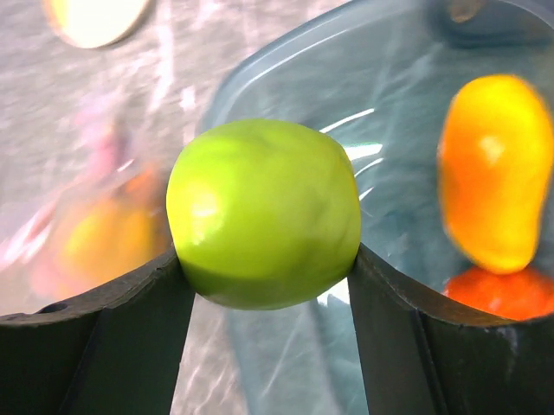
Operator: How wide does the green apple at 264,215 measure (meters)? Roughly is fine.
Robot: Something like 0.07 meters.
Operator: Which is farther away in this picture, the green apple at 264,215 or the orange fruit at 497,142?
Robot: I'd go with the orange fruit.
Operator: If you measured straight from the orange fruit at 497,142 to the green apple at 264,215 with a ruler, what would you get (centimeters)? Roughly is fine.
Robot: Estimated: 16 centimeters.
